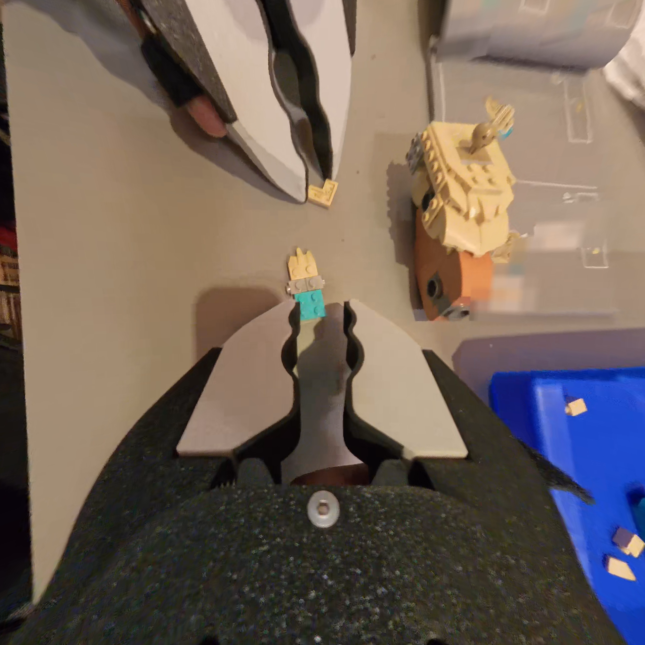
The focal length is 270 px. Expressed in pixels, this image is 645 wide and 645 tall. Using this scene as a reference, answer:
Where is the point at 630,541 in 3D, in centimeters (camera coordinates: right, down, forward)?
(18.3, 13.0, 16.1)

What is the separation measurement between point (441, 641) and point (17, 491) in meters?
0.232

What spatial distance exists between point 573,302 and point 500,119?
5.43 inches

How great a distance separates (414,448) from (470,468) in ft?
0.040

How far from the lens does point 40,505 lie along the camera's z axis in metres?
0.134

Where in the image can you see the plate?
[323, 194]

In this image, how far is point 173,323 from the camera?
15.3 cm

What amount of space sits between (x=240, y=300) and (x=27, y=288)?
111 millimetres

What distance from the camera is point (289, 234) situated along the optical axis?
168 millimetres

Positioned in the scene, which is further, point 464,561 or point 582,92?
point 582,92

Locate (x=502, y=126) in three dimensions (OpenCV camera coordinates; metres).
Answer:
(0.127, -0.138, 0.191)

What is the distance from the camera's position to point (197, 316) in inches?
6.11

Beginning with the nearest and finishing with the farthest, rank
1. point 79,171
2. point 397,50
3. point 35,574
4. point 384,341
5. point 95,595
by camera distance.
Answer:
point 95,595
point 384,341
point 35,574
point 79,171
point 397,50

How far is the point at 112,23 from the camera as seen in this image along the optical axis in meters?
0.168

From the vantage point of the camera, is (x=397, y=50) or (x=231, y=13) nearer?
(x=231, y=13)

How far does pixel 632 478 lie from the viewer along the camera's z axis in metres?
0.174

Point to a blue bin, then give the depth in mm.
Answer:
(558,436), 119 mm

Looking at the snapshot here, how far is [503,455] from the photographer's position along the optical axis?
6.3cm

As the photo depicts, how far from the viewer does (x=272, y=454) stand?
7.1cm
